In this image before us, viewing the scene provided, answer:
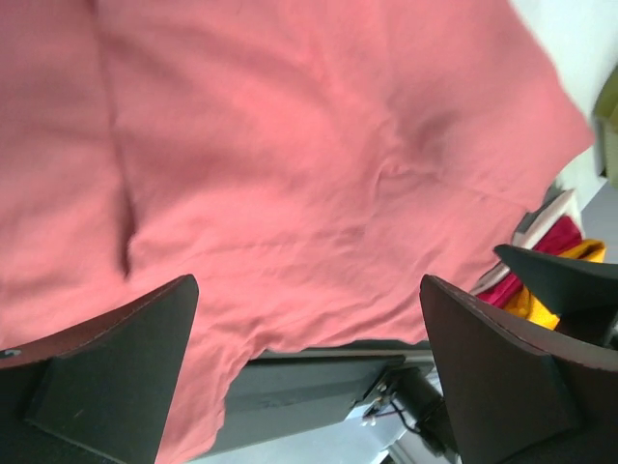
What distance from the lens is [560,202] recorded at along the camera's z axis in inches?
21.66

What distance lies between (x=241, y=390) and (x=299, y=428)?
18.7 cm

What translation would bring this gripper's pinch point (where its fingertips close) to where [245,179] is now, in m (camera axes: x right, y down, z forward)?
(-0.038, -0.053, 0.081)

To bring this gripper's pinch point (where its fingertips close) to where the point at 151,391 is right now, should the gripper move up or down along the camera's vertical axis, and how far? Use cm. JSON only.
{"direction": "down", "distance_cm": 2.6}

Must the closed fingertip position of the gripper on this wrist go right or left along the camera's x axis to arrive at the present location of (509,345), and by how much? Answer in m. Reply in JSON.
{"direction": "right", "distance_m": 0.045}

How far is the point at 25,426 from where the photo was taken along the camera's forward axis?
0.062 meters

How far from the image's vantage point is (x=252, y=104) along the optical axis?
0.672ft

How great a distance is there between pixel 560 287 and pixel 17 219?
1.192ft

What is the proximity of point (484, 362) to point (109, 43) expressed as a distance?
177 millimetres

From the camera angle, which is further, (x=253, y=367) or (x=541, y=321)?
(x=541, y=321)

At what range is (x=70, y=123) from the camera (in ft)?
0.526

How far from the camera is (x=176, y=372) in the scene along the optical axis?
12.7cm

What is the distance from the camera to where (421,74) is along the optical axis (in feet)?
0.867

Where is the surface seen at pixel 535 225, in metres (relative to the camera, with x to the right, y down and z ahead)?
(0.333, -0.018, 0.559)

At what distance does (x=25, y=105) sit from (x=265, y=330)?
0.783 feet

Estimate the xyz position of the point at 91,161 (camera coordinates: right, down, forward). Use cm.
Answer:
(-10.2, -3.5, 17.4)

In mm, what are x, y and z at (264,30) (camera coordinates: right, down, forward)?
(-23, -102, 185)

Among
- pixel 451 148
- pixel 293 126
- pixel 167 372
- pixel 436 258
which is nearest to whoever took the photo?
pixel 167 372

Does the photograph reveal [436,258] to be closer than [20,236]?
No

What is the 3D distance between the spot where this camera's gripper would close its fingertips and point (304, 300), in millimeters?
196

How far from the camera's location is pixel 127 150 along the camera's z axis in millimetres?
181

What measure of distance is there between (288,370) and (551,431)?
35.9 cm

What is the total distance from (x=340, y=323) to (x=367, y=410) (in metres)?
0.313

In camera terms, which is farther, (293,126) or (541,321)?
(541,321)

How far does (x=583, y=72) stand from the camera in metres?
0.413

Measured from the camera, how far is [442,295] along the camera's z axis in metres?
0.125

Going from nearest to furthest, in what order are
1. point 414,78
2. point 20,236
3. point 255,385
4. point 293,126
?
1. point 20,236
2. point 293,126
3. point 414,78
4. point 255,385
